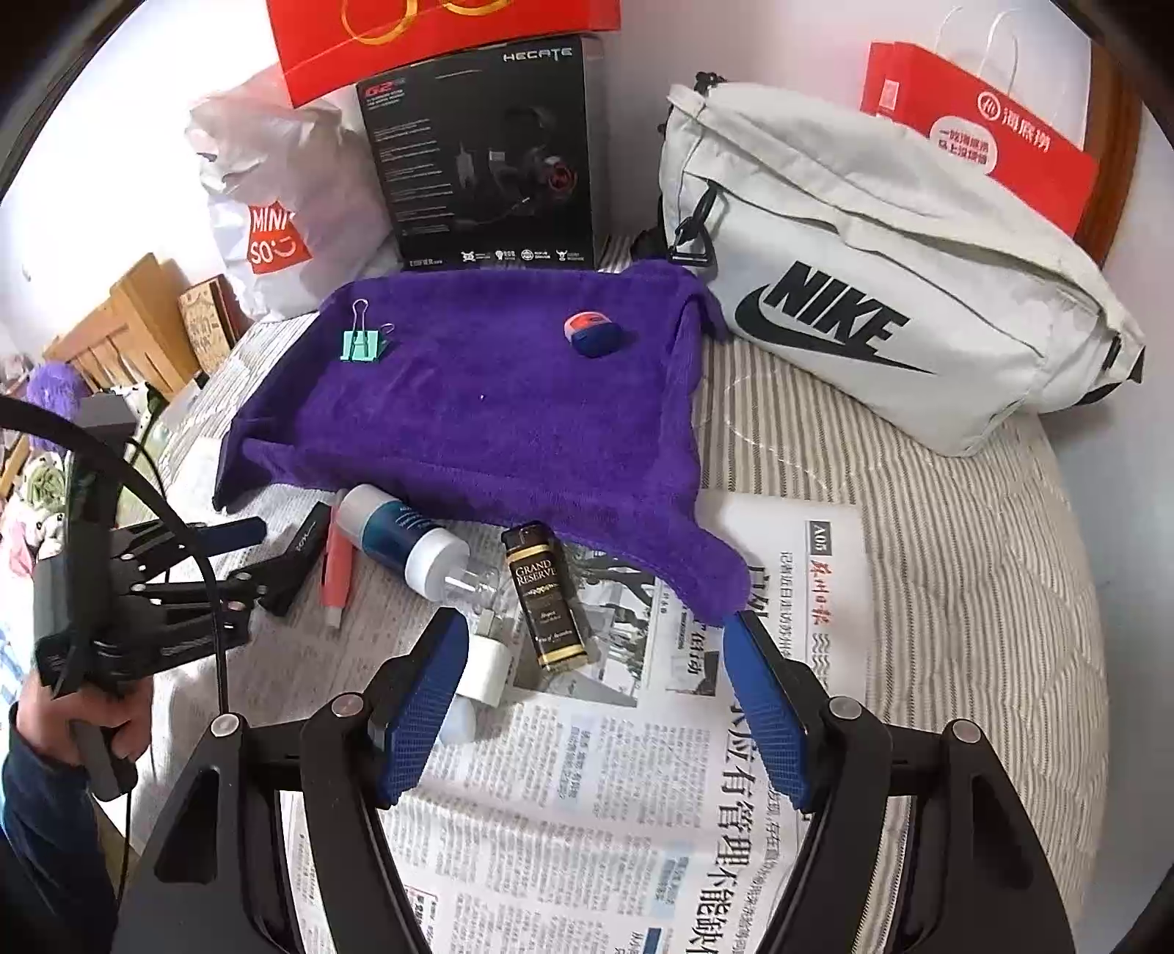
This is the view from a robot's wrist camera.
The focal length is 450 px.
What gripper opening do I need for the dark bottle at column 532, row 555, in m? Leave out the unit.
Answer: 0.022
